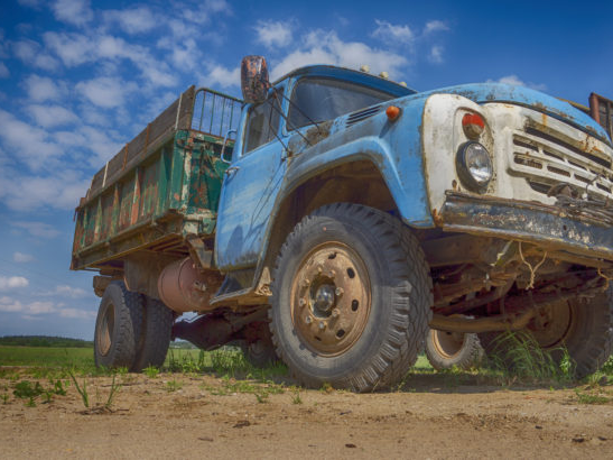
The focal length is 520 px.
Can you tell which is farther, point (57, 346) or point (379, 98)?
point (57, 346)

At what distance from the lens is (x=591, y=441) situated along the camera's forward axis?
5.82ft

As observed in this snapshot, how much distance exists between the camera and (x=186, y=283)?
571cm

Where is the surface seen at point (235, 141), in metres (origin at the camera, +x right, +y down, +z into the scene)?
(-0.71, -0.89, 5.32)

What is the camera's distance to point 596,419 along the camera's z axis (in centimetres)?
214

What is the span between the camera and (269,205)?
14.1 ft

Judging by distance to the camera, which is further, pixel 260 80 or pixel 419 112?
pixel 260 80

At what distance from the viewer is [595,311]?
167 inches

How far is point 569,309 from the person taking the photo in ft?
14.7

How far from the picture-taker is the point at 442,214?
2.71 m

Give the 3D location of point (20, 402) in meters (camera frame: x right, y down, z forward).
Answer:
(-1.58, 0.95, 2.97)

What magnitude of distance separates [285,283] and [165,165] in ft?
9.00

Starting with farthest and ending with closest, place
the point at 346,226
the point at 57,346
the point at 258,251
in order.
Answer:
1. the point at 57,346
2. the point at 258,251
3. the point at 346,226

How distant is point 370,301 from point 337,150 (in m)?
1.01

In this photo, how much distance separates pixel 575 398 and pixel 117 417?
7.67ft

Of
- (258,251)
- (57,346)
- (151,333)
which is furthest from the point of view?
(57,346)

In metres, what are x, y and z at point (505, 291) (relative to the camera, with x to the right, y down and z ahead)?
(1.38, 0.42, 3.58)

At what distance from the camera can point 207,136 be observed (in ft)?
19.4

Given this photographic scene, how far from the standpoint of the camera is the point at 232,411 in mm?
2555

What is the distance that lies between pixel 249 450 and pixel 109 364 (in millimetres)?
5474

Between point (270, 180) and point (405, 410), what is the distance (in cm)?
247

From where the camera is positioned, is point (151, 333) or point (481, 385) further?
point (151, 333)

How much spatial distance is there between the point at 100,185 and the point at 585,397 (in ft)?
23.9
